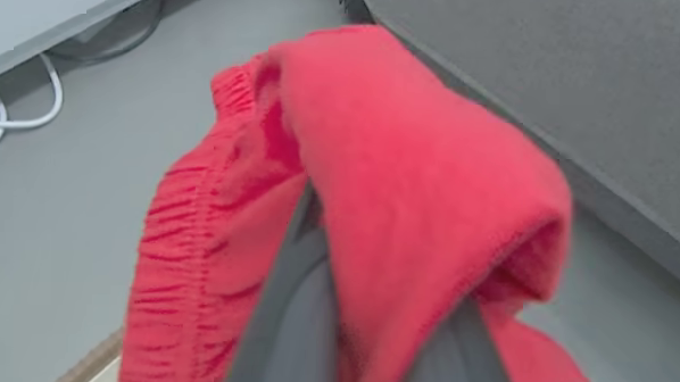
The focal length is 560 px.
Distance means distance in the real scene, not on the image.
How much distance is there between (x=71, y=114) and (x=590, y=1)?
0.526 m

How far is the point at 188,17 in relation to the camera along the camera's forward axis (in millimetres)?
690

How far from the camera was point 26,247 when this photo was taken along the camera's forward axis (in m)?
0.529

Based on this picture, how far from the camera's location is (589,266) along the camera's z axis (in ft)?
1.705

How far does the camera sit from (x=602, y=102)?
0.378 metres

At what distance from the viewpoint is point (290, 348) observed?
0.218 feet

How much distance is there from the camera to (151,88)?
2.061 ft

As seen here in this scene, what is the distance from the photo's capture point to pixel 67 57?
64.4cm

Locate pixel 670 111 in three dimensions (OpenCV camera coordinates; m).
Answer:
(0.211, -0.050, 0.339)

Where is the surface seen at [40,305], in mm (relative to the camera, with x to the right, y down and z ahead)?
(-254, 96, 501)

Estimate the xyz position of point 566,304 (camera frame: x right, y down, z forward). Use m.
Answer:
(0.201, 0.100, 0.501)

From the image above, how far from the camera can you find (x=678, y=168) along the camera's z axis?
36.1 cm

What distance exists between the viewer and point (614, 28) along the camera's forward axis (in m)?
0.336

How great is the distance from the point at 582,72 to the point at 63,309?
46.0 centimetres

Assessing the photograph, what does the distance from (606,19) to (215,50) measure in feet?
1.507

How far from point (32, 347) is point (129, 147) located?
203 mm
